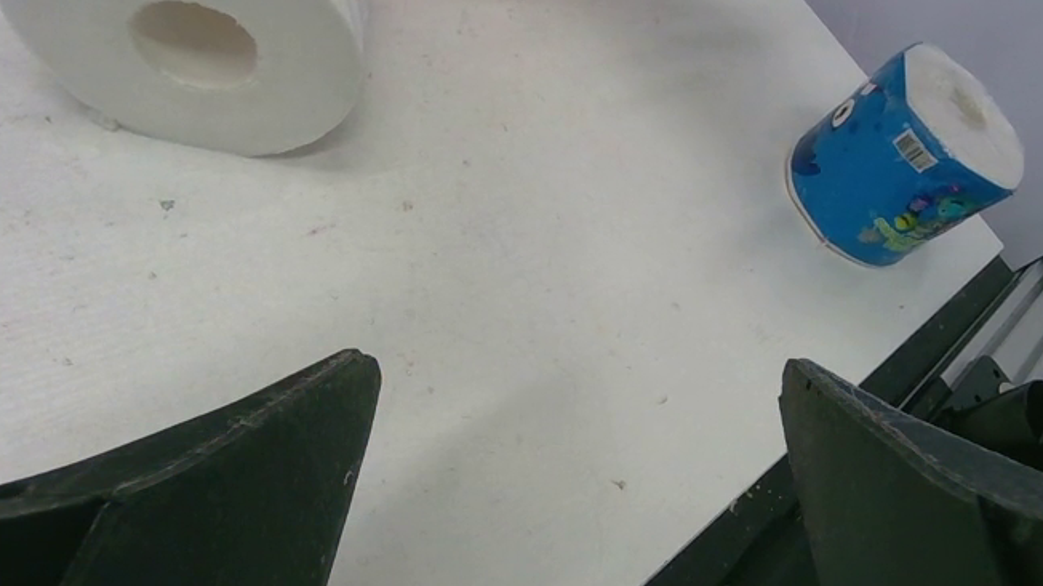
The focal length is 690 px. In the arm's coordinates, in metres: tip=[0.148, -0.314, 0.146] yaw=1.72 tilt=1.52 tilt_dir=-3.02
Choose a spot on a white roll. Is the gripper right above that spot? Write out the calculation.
White roll: at (186, 0)
Going straight down, the gripper lands at: (399, 528)
Gap right in the picture ≈ -0.117 m
Gap up in the picture ≈ 0.130 m
Picture right, in the arm's axes = (cos(yaw), sin(yaw)) = (cos(1.72), sin(1.72)) = (-0.149, 0.989)
Picture up, in the arm's axes = (-sin(yaw), cos(yaw)) = (-0.989, -0.149)
Move = gap right × picture right + gap up × picture up = -0.117 × (-0.149, 0.989) + 0.130 × (-0.989, -0.149) = (-0.111, -0.135) m
Target = tip + move = (0.148, -0.314) + (-0.111, -0.135) = (0.037, -0.449) m
Distance to move = √((-0.111)² + (-0.135)²) = 0.175 m
Lined up (within 0.02 m)? 0.175 ≥ 0.02, so no
